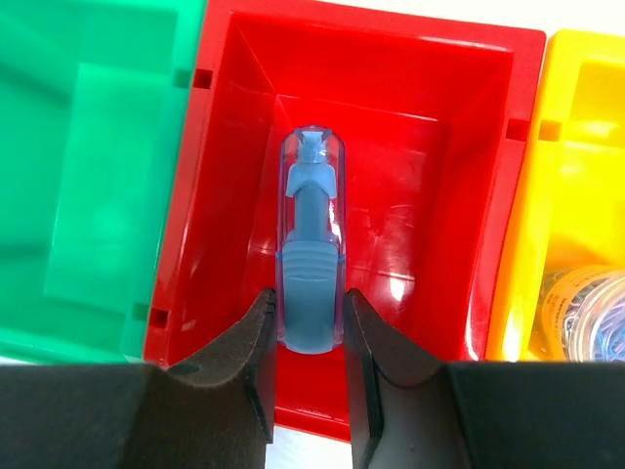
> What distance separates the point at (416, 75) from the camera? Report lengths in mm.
154mm.
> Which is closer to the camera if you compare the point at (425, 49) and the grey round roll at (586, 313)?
The point at (425, 49).
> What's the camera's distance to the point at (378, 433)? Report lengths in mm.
60mm.
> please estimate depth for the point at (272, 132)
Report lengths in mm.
207mm.
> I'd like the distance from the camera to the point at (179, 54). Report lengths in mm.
138mm.
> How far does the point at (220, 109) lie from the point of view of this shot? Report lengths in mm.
141mm.
